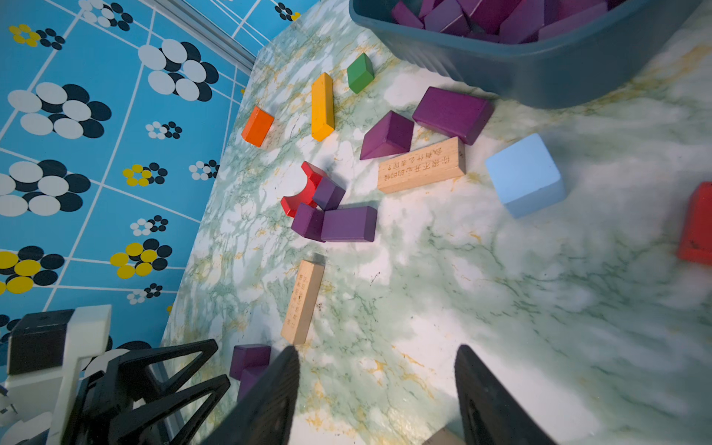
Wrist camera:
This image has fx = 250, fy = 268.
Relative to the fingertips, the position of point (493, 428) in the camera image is lower.
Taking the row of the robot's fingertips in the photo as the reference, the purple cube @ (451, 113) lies above it.
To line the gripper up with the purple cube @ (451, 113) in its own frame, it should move 6.0 centimeters right and 6.9 centimeters up.
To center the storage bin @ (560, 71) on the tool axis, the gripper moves 9.0 centimeters right and 9.3 centimeters up.
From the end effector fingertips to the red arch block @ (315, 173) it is 20.9 centimeters.
